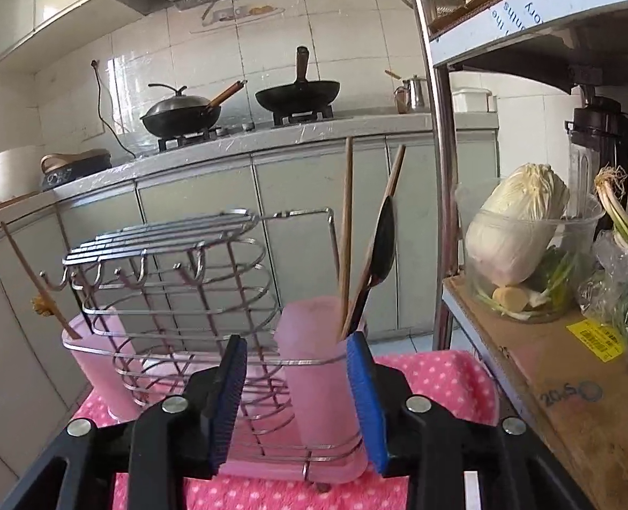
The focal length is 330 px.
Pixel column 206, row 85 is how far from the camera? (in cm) It's 132.3 cm away.
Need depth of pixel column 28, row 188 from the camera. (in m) Roughly 0.947 m from the viewpoint.
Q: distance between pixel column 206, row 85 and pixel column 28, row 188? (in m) It comes to 0.920 m.
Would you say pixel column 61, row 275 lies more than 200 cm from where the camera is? no
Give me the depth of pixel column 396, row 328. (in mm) I'd say 1143 mm.
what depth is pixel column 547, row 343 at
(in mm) Approximately 323 mm.
